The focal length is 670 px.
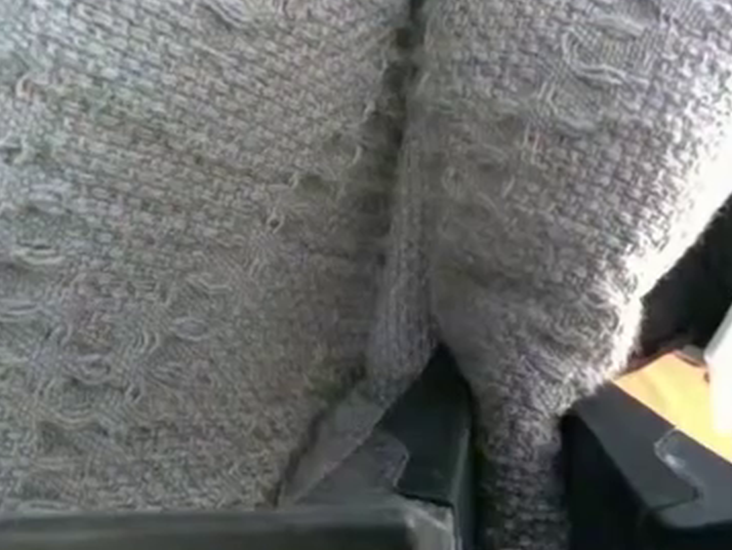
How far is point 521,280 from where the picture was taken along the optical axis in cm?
8.7

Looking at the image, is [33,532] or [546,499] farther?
[546,499]

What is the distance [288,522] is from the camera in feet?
0.119

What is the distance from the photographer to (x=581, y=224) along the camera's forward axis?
83 mm

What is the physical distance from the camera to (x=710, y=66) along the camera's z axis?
0.078 m

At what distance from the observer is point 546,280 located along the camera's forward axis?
3.37 inches

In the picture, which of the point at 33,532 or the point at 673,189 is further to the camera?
the point at 673,189

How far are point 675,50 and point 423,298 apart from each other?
49mm

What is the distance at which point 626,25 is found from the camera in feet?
0.261

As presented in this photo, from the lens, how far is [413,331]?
4.10 inches

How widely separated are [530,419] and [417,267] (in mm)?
30

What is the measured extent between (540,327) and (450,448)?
0.079 ft

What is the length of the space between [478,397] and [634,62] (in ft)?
0.152

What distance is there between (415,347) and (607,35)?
0.053m

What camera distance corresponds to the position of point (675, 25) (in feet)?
0.256

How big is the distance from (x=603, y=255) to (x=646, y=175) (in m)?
0.011

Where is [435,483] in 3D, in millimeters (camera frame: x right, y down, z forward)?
(7, 20, 63)

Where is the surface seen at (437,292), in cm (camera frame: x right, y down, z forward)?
(1.1, 0.3, 9.6)

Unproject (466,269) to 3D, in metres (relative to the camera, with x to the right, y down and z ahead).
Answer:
(0.014, -0.001, 0.092)

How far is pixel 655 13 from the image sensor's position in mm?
79
